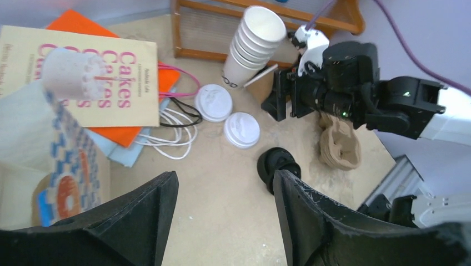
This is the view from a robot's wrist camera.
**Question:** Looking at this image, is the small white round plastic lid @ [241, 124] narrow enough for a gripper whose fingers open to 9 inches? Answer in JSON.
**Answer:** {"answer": true}

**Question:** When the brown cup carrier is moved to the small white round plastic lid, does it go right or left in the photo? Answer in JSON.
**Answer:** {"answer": "left"}

